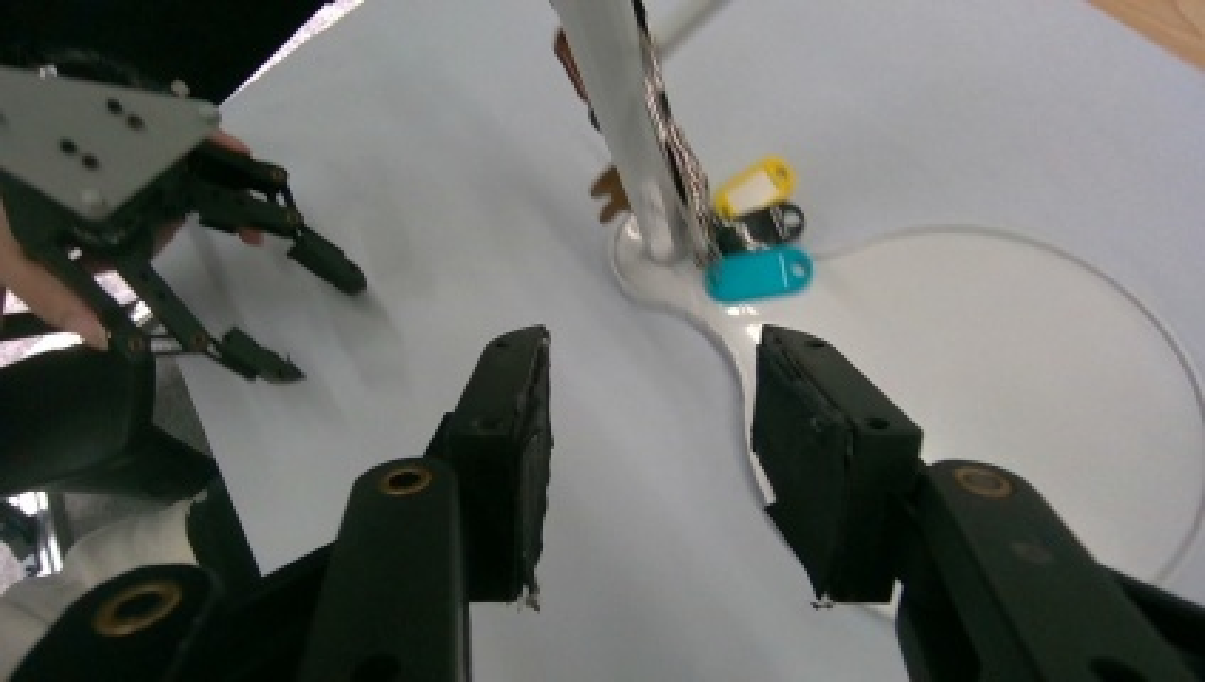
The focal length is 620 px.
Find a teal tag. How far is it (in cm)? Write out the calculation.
Pixel: (768, 274)
Opposite edges: (705, 283), (812, 265)
Size in pixels = √((812 - 705)² + (283 - 265)²) = 109 px
Real size ≈ 4.8 cm
Depth = focal length · real size / size in pixels = 620 · 4.8 / 109 = 27.3 cm
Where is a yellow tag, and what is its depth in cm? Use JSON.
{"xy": [760, 188], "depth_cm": 30.9}
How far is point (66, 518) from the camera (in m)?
1.18
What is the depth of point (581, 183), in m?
0.34
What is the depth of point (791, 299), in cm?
28.1
